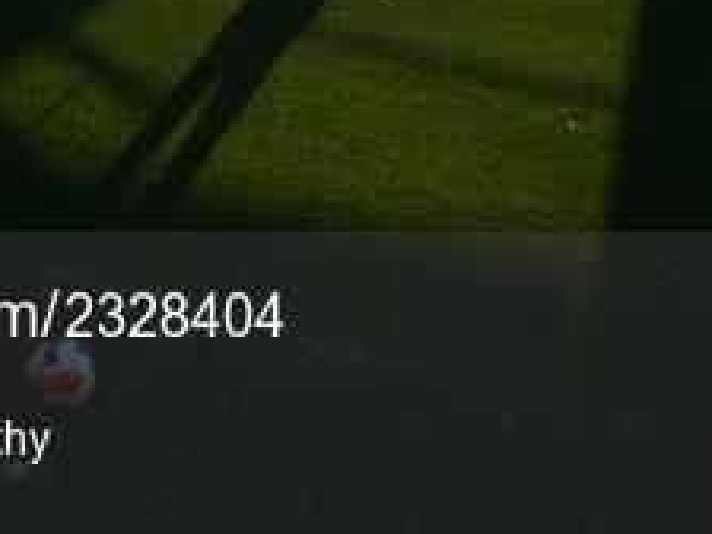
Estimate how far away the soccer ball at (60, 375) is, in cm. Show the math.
Edge pixels: (25, 371), (95, 371)
Real size ≈ 27.3 cm
Size in pixels = 95 - 25 = 70 px
Focal length ≈ 1440 px
Depth = focal length × real size / size in pixels = 1440 × 27.3 / 70 = 561.6 cm
